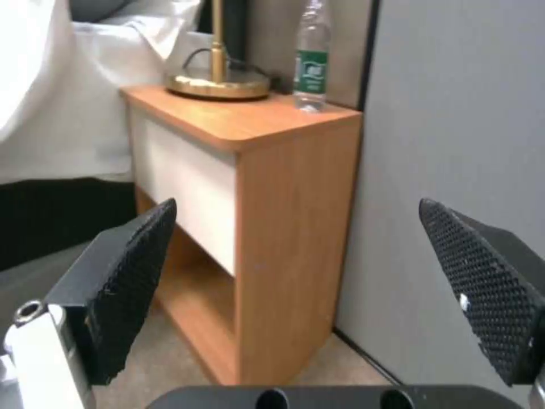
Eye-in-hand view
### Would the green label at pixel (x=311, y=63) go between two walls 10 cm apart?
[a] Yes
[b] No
[a] Yes

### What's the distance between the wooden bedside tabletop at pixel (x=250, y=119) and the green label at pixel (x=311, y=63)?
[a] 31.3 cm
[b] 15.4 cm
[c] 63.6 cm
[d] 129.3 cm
[b] 15.4 cm

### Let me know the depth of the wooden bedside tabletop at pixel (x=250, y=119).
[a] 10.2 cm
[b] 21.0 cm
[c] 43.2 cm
[c] 43.2 cm

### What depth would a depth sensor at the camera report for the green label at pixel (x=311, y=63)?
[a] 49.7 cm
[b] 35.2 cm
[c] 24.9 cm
[a] 49.7 cm

